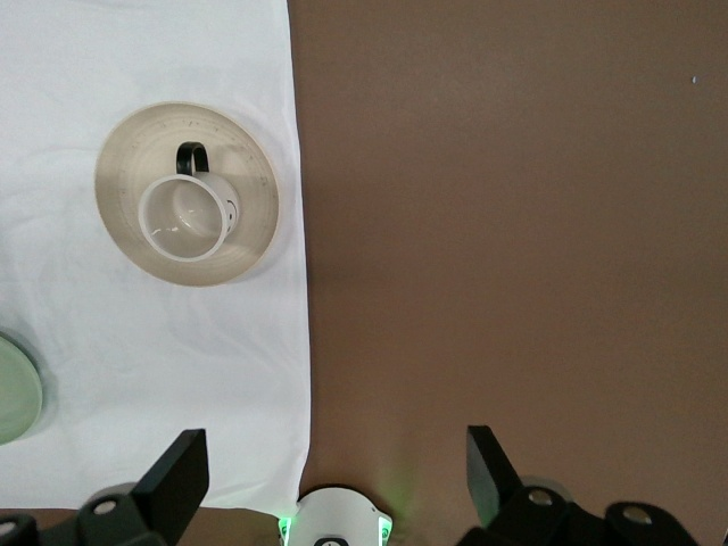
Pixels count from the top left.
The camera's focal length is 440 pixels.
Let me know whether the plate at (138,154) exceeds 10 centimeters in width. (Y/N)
Y.
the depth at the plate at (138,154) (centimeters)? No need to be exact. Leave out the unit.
53
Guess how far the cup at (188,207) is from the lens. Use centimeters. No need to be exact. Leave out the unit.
56
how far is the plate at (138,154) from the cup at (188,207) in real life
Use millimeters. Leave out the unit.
85
